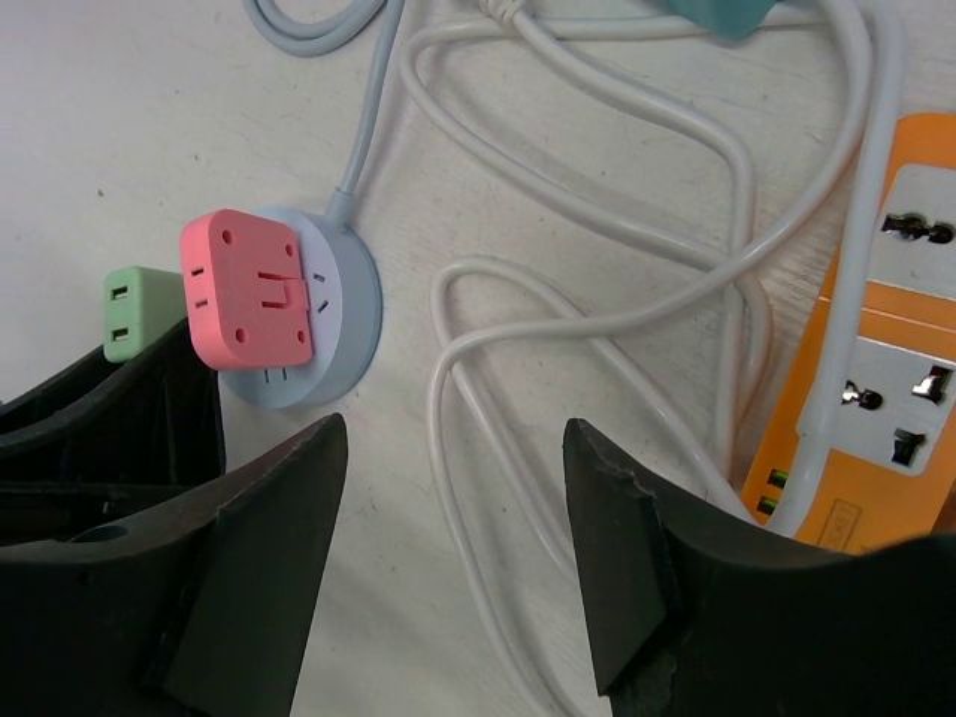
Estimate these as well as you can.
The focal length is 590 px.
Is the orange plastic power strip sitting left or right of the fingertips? right
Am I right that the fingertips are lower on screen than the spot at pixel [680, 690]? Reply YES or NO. NO
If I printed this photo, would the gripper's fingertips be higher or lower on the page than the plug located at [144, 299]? lower
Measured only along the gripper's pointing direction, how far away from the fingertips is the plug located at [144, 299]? approximately 94 mm
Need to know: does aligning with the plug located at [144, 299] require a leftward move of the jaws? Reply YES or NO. YES
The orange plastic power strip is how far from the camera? approximately 166 mm
